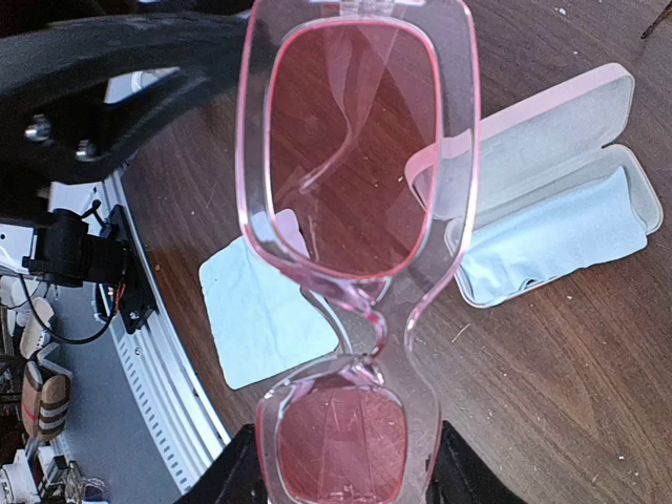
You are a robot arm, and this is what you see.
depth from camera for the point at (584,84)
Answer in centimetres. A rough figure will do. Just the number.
16
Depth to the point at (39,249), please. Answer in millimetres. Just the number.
298
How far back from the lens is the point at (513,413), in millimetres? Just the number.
214
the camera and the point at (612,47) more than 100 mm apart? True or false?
True.
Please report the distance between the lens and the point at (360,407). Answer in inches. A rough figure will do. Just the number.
3
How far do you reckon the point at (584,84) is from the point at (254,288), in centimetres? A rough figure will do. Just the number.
31
